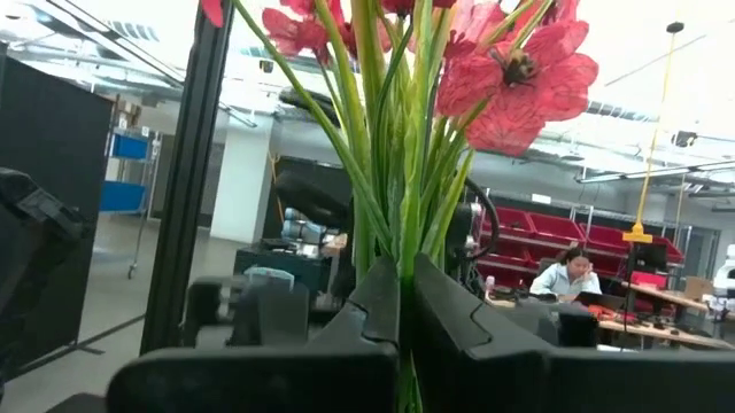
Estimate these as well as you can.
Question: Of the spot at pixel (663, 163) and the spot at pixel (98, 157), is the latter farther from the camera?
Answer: No

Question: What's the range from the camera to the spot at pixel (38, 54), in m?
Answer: 3.94

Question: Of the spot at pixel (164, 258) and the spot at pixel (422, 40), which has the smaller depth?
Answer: spot at pixel (422, 40)

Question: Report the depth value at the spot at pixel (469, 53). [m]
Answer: 0.11

